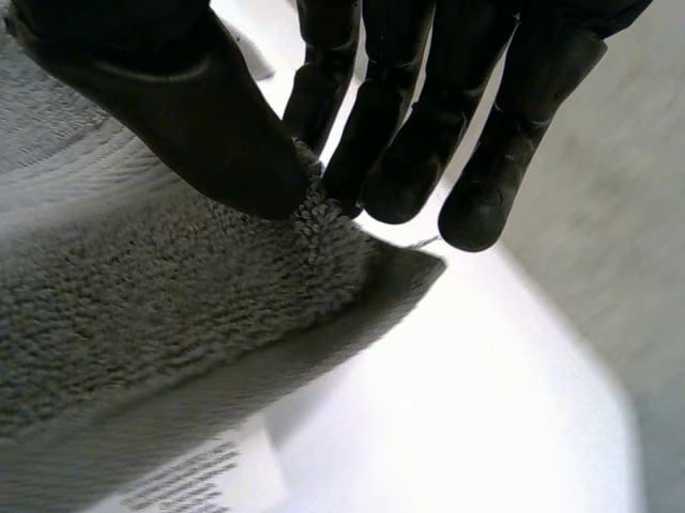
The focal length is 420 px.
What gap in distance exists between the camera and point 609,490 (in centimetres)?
38.9

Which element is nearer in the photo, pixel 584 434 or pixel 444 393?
pixel 444 393

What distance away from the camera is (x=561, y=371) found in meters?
0.48

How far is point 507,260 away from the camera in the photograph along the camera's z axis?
594 millimetres

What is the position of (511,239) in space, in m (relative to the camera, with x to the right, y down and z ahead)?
(0.248, -0.019, 0.605)

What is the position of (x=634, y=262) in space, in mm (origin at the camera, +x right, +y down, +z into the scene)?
(376, 12, 532)

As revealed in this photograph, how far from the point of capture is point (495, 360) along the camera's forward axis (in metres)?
0.39

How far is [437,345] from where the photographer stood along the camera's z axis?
13.31 inches

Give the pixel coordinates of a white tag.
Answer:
(202, 480)

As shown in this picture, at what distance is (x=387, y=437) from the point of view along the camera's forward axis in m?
0.24

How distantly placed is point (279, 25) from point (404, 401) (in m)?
0.54

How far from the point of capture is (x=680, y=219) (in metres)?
0.50

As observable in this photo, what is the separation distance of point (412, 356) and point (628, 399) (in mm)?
455

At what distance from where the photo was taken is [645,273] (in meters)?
0.53

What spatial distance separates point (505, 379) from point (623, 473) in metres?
0.19

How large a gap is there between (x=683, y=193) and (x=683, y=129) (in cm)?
7.3

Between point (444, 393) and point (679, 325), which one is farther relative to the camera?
point (679, 325)

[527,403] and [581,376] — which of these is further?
[581,376]
